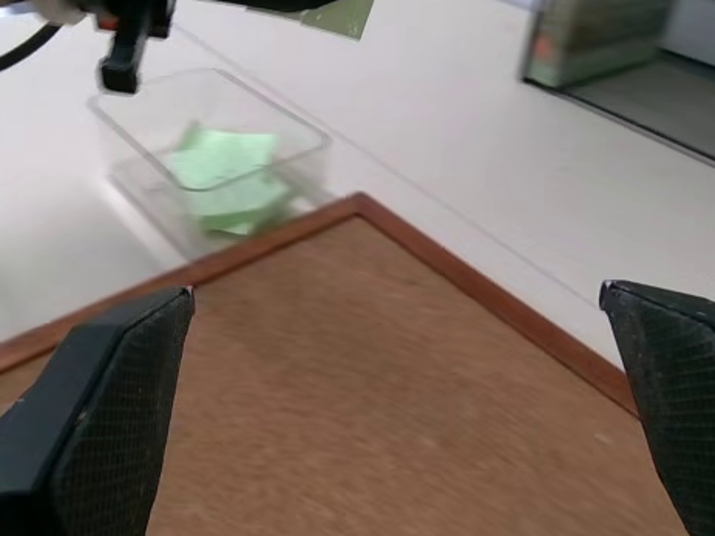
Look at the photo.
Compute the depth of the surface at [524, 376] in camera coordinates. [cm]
28.3

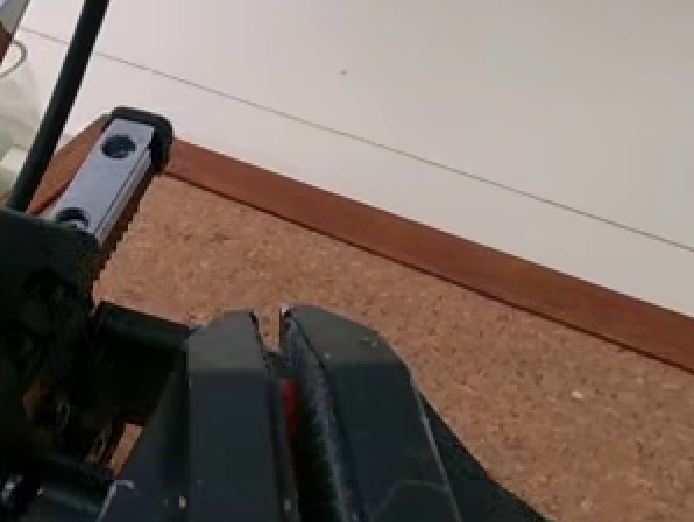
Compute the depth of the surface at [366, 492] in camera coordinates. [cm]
6.7

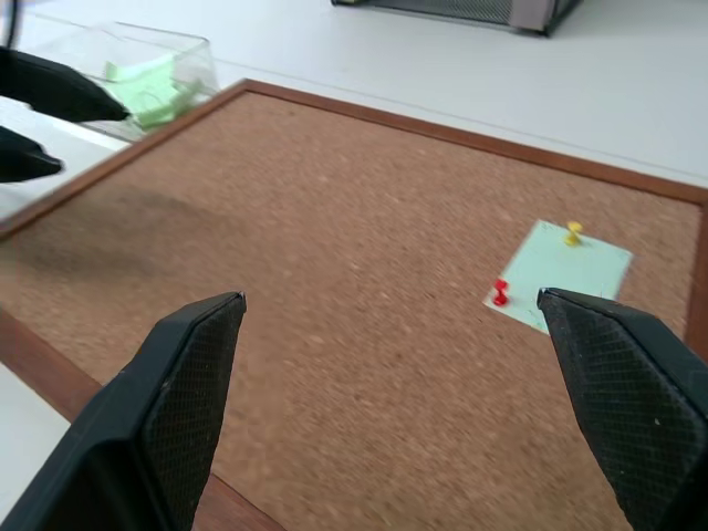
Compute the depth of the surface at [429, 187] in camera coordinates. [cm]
27.9

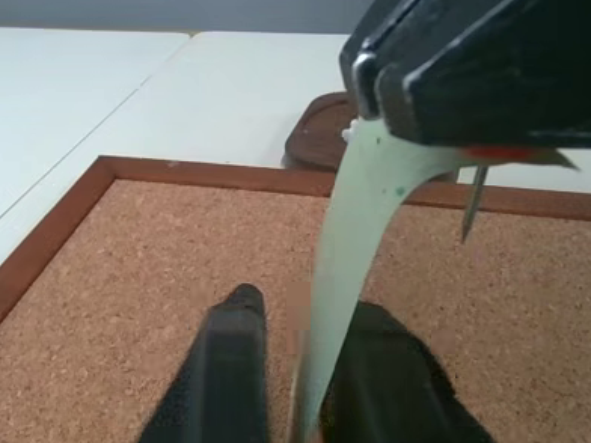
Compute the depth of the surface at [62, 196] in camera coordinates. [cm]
29.9

